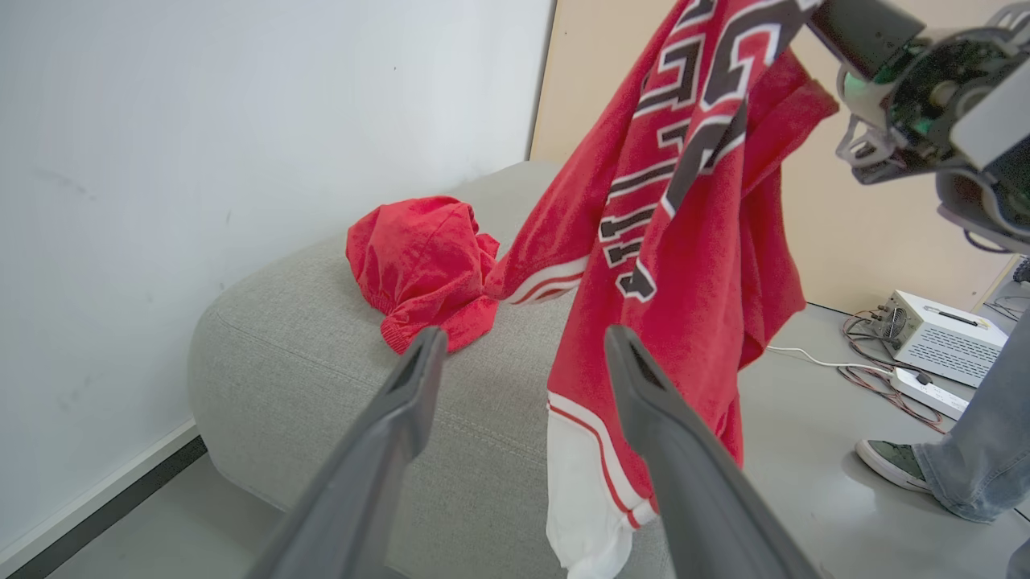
<question>How far from the camera would you say the seat is? I need it in cm. Leave out the unit.</question>
<answer>36.8</answer>
<question>Is the white box nearer to the camera than the jersey, or the other way round?</question>
<answer>jersey</answer>
<question>narrower than 20 centimeters, the plain garment?</question>
<answer>yep</answer>
<question>How far away does the plain garment sit from the point where this was shot? I need it in cm. Leave out the unit.</question>
<answer>35.7</answer>
